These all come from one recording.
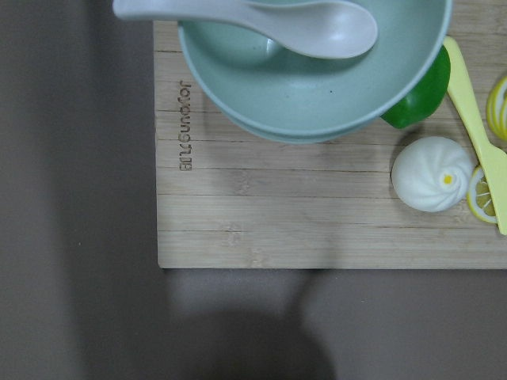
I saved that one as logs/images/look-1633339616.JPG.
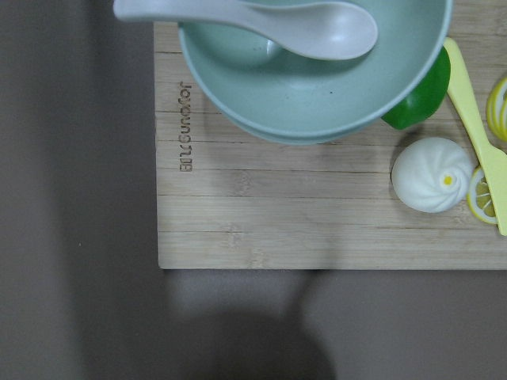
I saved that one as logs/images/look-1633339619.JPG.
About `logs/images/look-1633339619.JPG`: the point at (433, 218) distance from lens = 0.313 m
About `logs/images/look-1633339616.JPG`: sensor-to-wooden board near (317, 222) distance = 0.309 m
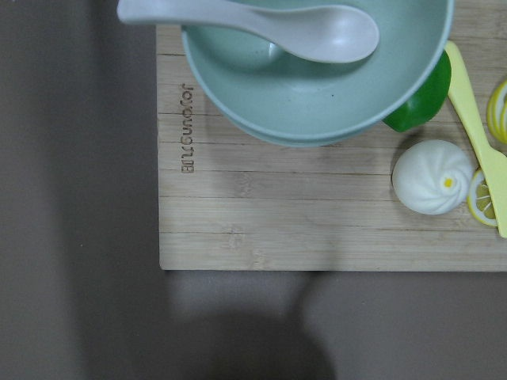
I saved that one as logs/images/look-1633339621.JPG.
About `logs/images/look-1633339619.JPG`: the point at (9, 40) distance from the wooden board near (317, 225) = 0.288 m
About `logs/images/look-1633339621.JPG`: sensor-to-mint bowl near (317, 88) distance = 0.237 m
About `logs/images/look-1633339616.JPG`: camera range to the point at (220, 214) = 0.305 m
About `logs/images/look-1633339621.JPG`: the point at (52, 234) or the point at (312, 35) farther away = the point at (52, 234)
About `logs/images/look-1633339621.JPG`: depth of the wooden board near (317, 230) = 0.312 m
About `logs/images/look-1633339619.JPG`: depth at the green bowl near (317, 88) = 0.234 m
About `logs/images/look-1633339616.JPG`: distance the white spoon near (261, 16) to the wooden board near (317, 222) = 0.170 m
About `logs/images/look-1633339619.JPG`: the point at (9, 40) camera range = 0.287 m
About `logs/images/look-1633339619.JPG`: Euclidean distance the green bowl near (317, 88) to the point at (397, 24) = 0.057 m
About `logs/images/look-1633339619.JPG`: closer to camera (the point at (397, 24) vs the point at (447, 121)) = the point at (397, 24)
